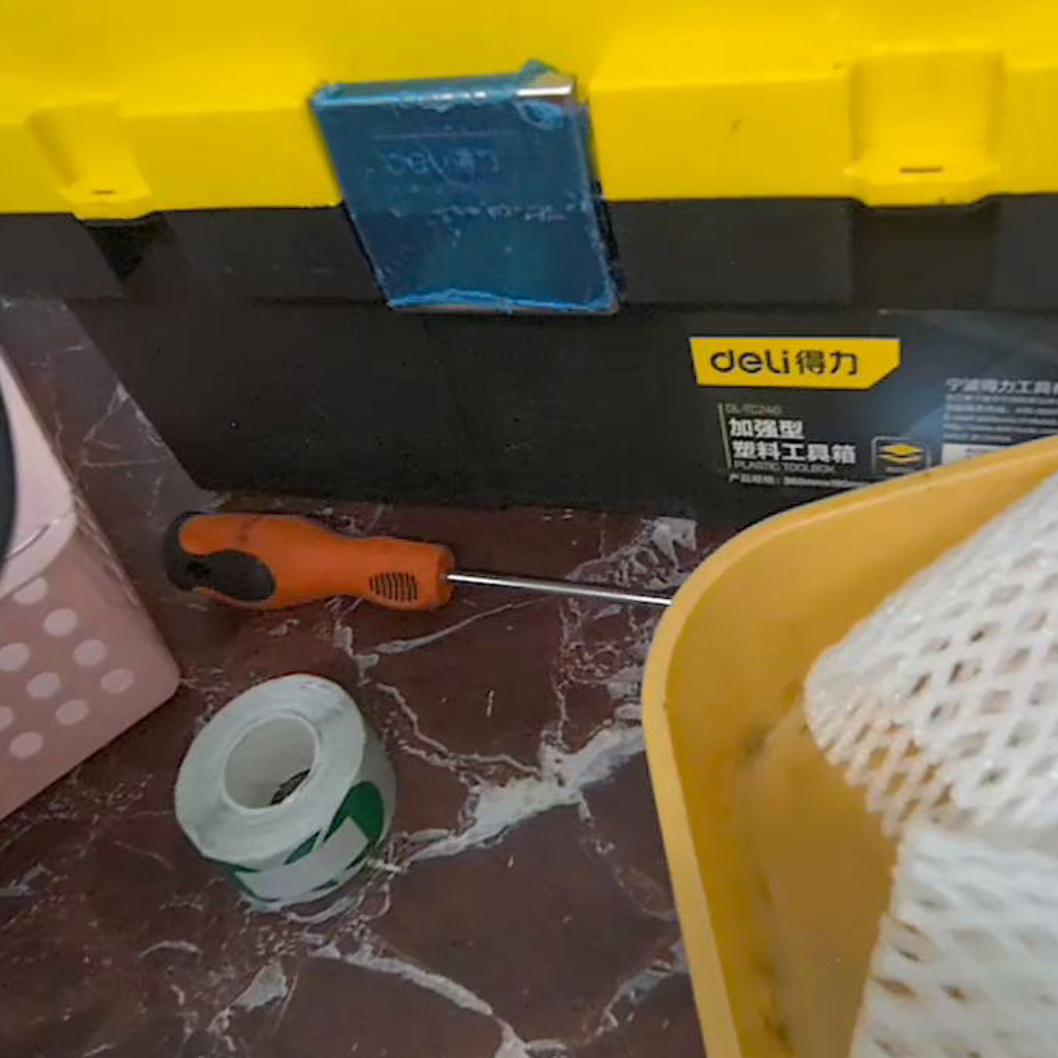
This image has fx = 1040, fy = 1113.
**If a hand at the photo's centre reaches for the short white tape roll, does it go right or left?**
left

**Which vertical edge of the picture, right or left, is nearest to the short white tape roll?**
left

